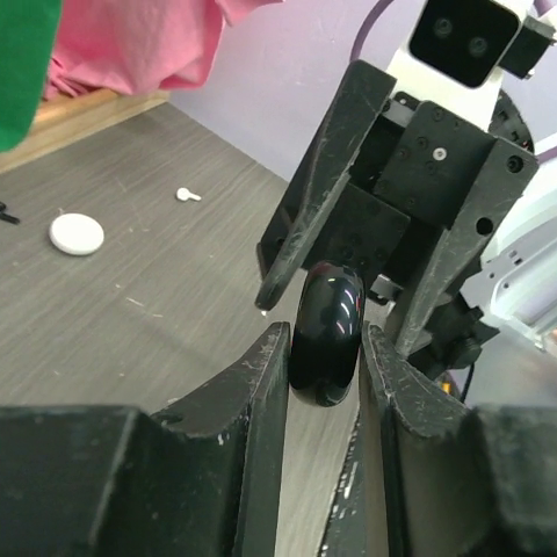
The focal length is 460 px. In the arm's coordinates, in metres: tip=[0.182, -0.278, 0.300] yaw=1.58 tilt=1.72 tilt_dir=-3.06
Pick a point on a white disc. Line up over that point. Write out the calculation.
White disc: at (77, 234)
Where the gripper would land: (319, 332)
Error right in the image: about -0.158 m
Error up in the image: about 0.277 m
Image right, in the arm's axes = (cos(yaw), sin(yaw)) = (cos(1.58), sin(1.58)) = (-0.009, 1.000)
Image up, in the arm's axes = (-sin(yaw), cos(yaw)) = (-1.000, -0.009)
Move = error right * image right + error up * image up = -0.158 * (-0.009, 1.000) + 0.277 * (-1.000, -0.009) = (-0.276, -0.160) m
New position = tip + move = (0.182, -0.278) + (-0.276, -0.160) = (-0.094, -0.438) m
Length of the move = sqrt((-0.276)^2 + (-0.160)^2) = 0.319 m
Lined up before moving (within 0.02 m)? 0.319 >= 0.02, so no
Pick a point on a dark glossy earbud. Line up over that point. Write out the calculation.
Dark glossy earbud: at (327, 333)
Where the gripper would land: (319, 332)
Error right in the image: about -0.005 m
Error up in the image: about -0.015 m
Image right, in the arm's axes = (cos(yaw), sin(yaw)) = (cos(1.58), sin(1.58)) = (-0.009, 1.000)
Image up, in the arm's axes = (-sin(yaw), cos(yaw)) = (-1.000, -0.009)
Move = error right * image right + error up * image up = -0.005 * (-0.009, 1.000) + (-0.015) * (-1.000, -0.009) = (0.015, -0.005) m
New position = tip + move = (0.182, -0.278) + (0.015, -0.005) = (0.197, -0.283) m
Length of the move = sqrt(0.015^2 + (-0.005)^2) = 0.016 m
Lined up before moving (within 0.02 m)? 0.016 < 0.02, so yes
